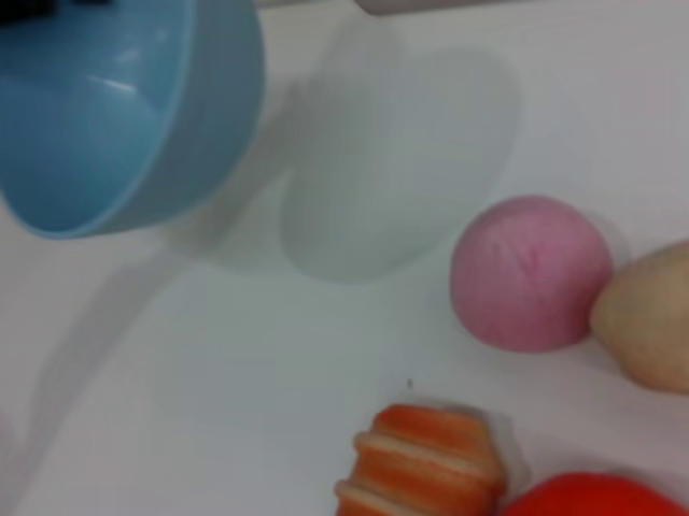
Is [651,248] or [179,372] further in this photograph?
[179,372]

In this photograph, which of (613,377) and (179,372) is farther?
(179,372)

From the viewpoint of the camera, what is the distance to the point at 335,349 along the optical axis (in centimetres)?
34.1

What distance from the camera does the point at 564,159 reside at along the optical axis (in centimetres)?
30.1

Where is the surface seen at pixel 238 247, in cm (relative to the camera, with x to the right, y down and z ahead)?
(-7.1, -0.7, 40.9)

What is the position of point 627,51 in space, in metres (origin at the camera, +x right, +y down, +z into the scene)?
(0.126, -0.096, 0.301)

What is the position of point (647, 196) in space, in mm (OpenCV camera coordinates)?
(123, -26, 274)

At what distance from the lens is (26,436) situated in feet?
1.427

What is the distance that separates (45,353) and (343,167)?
25.4 centimetres

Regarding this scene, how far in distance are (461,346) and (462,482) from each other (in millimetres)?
71

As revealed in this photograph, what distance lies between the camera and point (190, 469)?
36.1 cm

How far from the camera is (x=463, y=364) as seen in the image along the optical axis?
30.0cm

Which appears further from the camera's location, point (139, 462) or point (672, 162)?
point (139, 462)

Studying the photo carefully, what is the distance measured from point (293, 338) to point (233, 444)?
0.065 metres

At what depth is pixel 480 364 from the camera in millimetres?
296

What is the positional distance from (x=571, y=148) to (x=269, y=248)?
182mm

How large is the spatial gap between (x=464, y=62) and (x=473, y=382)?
172 millimetres

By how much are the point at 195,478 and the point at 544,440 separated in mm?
190

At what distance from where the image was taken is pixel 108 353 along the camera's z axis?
0.430 meters

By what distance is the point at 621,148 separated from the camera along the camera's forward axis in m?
0.288

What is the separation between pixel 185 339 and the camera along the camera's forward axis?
40.0cm
